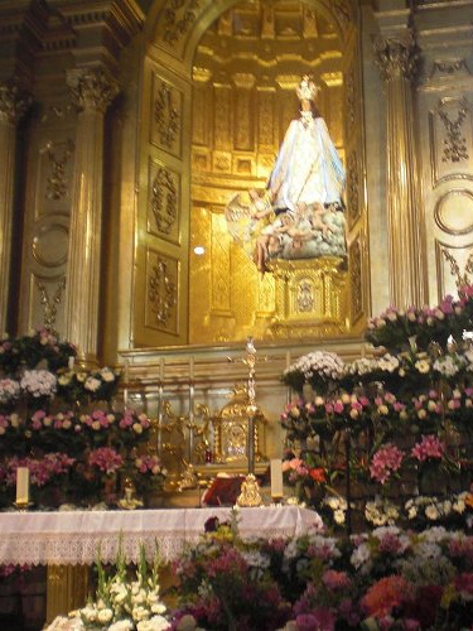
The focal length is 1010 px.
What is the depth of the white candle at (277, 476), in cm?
667.2
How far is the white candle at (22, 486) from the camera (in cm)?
706.2
